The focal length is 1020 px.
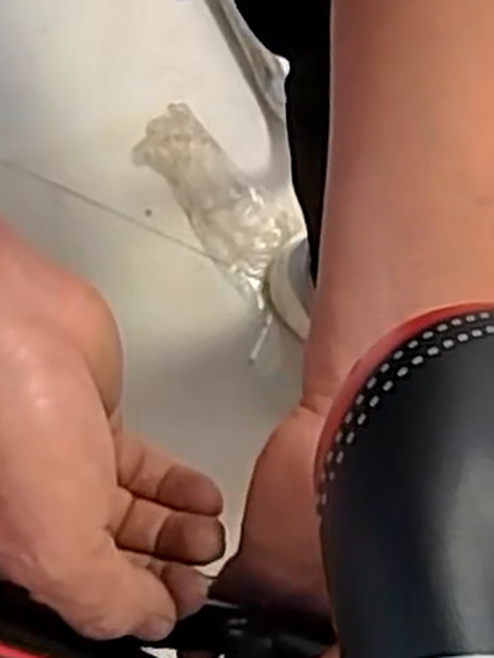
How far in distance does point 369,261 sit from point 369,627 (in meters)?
0.17

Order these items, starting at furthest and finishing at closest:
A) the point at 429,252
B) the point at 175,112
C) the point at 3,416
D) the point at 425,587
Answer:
the point at 175,112 > the point at 429,252 > the point at 3,416 > the point at 425,587

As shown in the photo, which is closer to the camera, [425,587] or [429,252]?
[425,587]

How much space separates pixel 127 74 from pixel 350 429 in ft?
2.89

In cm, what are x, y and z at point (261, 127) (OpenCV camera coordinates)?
(1.4, -19.8, 99.1)

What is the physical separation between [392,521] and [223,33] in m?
0.93

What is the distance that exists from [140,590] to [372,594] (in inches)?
6.29

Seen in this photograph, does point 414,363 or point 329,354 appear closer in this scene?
point 414,363

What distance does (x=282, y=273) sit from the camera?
0.87 metres

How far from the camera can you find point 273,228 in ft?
3.00

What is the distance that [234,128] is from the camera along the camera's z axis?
3.265ft

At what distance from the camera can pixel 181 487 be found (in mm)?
391

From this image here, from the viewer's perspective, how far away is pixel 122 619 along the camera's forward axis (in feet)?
1.04

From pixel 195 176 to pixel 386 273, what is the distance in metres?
0.63

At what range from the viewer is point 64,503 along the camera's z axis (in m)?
0.29

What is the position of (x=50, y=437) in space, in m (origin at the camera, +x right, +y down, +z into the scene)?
(-0.056, 0.031, 0.292)

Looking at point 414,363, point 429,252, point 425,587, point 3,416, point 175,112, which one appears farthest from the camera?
point 175,112

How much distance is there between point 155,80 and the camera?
3.336ft

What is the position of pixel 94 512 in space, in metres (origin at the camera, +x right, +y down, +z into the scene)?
(-0.044, 0.052, 0.296)

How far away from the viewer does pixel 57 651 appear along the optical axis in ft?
1.01

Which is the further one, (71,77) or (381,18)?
(71,77)

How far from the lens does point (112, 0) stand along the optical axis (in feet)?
3.46

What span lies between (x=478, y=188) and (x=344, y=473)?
0.536 feet
